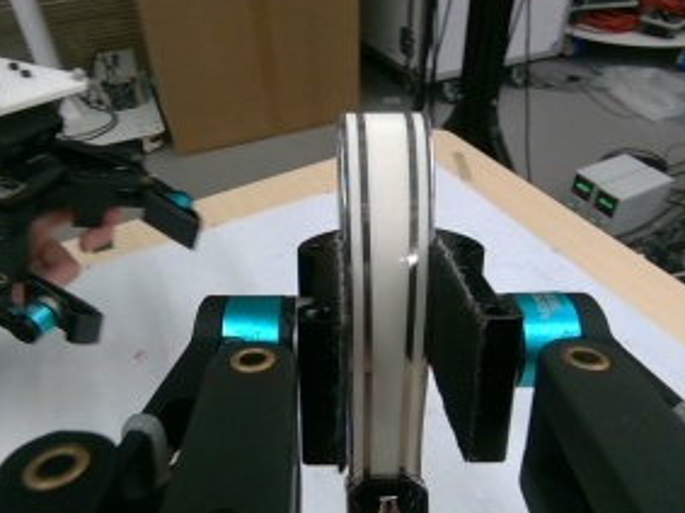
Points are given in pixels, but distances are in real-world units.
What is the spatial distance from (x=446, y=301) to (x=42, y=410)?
376 mm

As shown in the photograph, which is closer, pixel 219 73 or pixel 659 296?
pixel 659 296

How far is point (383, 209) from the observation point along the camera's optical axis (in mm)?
86

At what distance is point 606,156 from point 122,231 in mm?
1749

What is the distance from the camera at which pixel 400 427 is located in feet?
0.314

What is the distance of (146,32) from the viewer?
1583 millimetres

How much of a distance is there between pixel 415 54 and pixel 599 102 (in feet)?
2.546

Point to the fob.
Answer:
[383, 209]

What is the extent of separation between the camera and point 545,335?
0.256ft

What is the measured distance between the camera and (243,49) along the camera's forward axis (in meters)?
1.725

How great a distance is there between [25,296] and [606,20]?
281.8 centimetres

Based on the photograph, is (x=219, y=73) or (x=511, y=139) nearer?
(x=219, y=73)

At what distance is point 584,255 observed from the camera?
49.6 cm

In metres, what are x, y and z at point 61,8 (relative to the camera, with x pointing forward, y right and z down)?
(1.903, -1.035, -0.916)

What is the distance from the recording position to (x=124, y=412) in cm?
36.2

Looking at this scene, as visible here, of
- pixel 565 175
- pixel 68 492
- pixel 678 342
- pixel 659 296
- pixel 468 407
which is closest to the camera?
pixel 68 492

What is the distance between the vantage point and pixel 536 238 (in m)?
0.494

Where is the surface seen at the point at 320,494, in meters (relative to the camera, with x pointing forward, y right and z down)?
(0.314, -0.013, 0.143)
